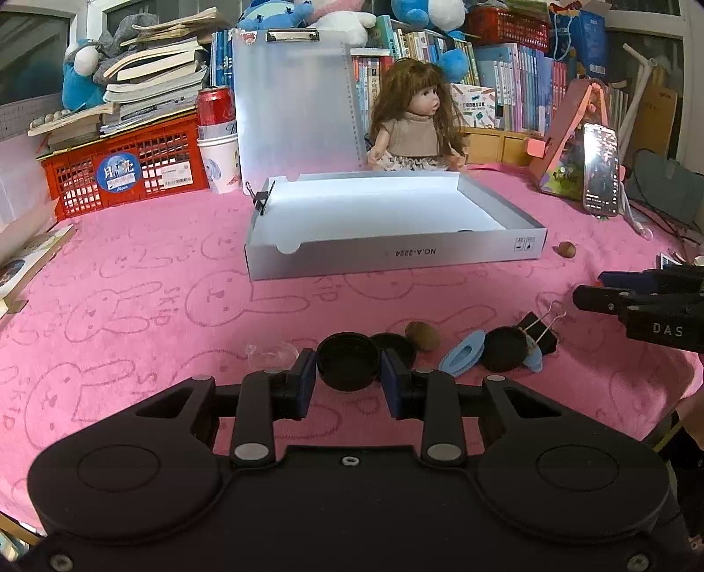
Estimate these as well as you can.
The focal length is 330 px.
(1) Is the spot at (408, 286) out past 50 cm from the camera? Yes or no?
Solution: no
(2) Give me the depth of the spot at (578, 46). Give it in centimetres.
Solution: It's about 55.2 cm away.
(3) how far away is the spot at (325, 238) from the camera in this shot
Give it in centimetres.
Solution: It's roughly 34.8 cm from the lens.
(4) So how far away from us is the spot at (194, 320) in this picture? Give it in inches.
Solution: 9.3 in or so.
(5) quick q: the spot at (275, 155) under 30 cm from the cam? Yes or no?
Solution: no
